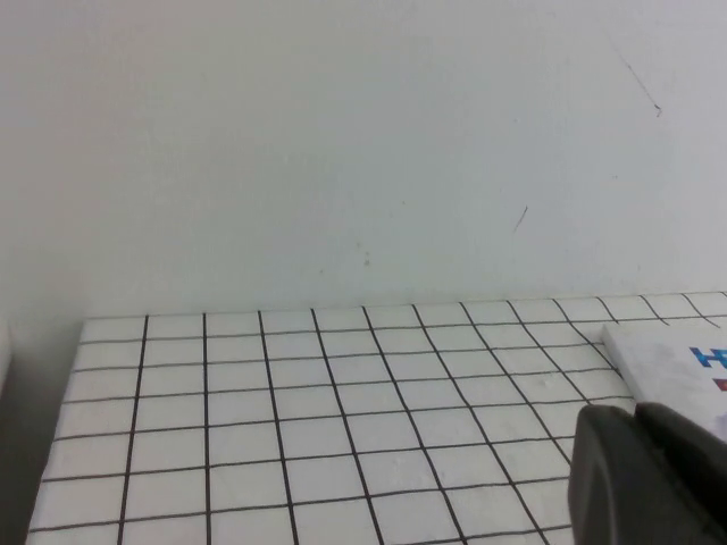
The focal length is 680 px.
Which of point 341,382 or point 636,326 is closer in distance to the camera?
point 341,382

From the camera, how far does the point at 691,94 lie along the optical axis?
64.2 centimetres

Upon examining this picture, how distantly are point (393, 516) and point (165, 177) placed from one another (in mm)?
327

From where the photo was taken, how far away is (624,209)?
2.249ft

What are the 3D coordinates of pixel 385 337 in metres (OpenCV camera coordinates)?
(0.024, 0.051, 0.623)

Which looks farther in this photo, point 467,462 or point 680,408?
point 680,408

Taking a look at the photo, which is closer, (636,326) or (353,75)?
(353,75)

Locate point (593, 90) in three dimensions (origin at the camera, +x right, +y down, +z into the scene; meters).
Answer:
(0.210, -0.172, 0.618)

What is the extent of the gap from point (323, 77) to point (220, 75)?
3.21 inches

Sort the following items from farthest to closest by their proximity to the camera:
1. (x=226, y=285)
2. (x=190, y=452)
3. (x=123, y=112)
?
(x=226, y=285)
(x=123, y=112)
(x=190, y=452)

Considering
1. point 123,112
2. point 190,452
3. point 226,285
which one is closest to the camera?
point 190,452

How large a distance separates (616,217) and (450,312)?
0.631 feet

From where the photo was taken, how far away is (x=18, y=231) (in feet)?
1.855

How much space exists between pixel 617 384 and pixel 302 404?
269 mm

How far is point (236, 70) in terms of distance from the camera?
54.3cm

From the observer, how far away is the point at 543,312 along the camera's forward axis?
691 millimetres

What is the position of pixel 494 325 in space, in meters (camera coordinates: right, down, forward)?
(0.130, 0.042, 0.659)

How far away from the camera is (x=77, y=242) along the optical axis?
1.905ft

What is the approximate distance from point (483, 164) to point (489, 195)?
0.033 metres

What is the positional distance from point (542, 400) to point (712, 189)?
1.036ft

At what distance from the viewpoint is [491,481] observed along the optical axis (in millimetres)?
466

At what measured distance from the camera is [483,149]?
62.2 centimetres

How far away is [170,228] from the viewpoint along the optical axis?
0.593 m
